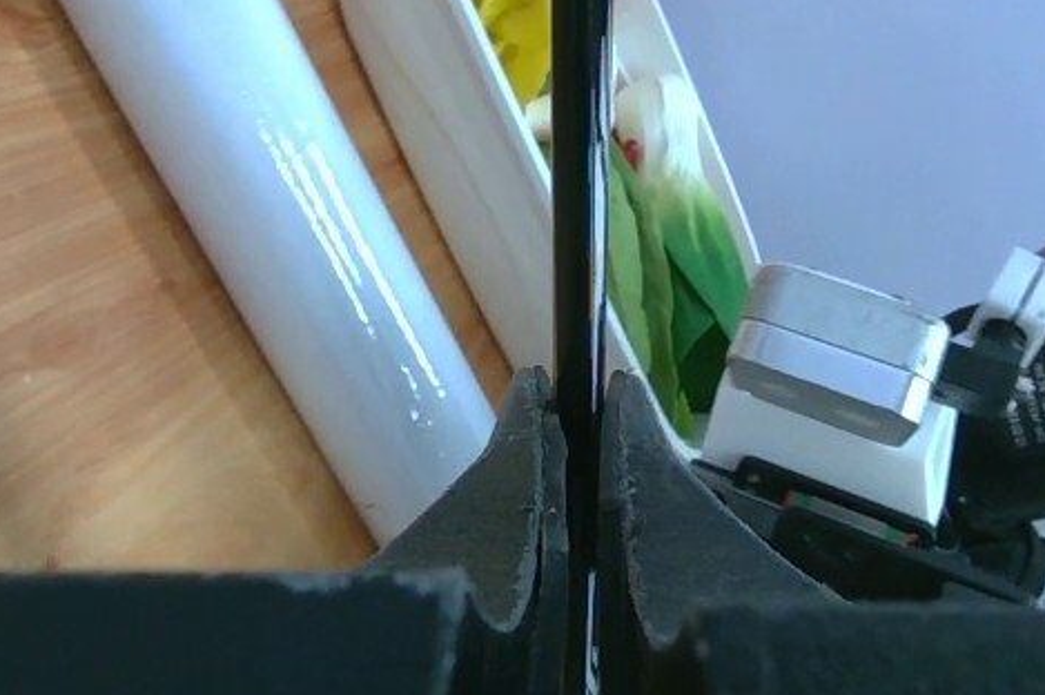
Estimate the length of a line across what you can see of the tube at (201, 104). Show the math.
Physical size ≈ 6.4 cm
Edges: (141, 140), (301, 47)
Size in the image = sqrt((301 - 141)^2 + (140 - 47)^2) = 185 px
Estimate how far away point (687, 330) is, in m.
0.53
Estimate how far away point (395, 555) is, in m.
0.08
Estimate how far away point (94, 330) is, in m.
0.31
